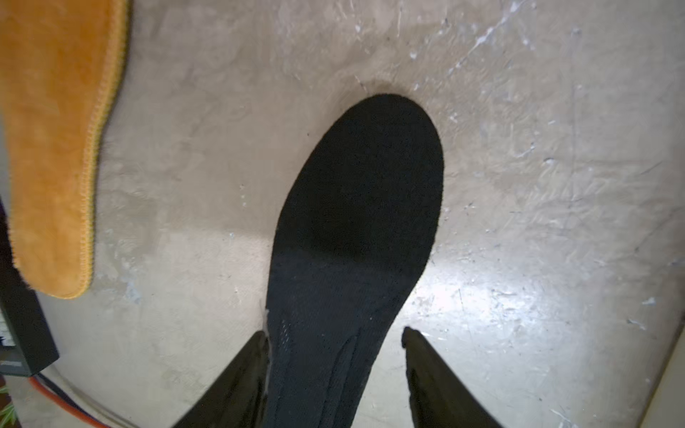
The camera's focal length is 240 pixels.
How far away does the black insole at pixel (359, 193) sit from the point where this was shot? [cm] The camera is 12.2 centimeters from the black insole at pixel (359, 193).
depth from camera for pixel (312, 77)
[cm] Estimated at 11.8 centimeters.
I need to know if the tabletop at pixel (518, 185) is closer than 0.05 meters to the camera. No.
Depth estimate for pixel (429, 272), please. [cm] About 13.0 centimeters.
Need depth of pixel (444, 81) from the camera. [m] 0.109 meters from the camera.
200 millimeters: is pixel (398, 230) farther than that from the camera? No.
